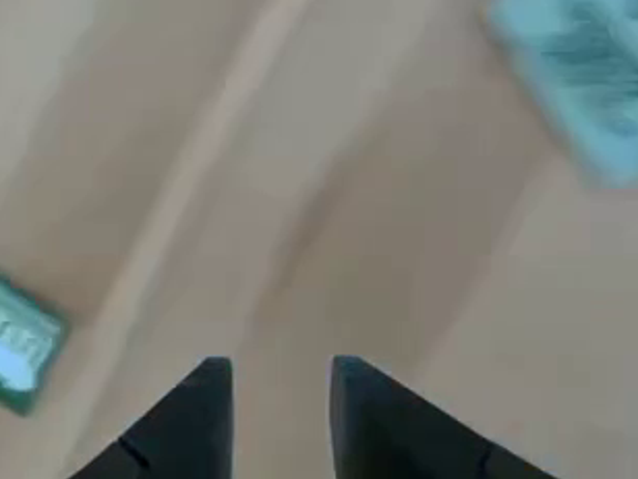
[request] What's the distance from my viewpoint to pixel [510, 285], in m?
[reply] 0.200 metres.
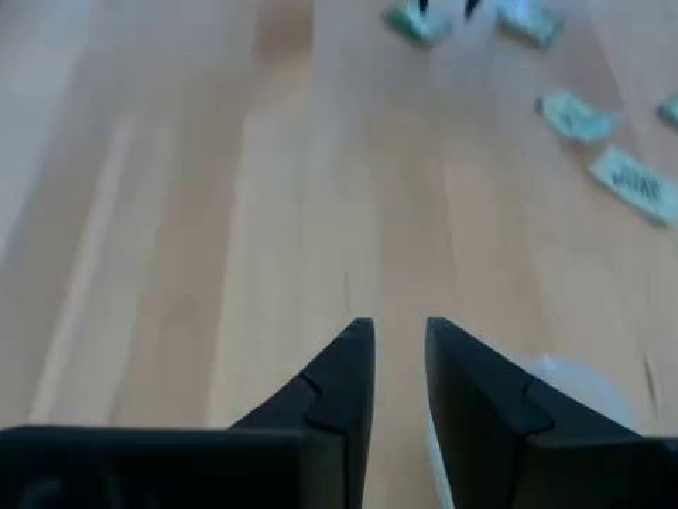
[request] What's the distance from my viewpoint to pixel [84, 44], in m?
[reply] 0.378 metres.
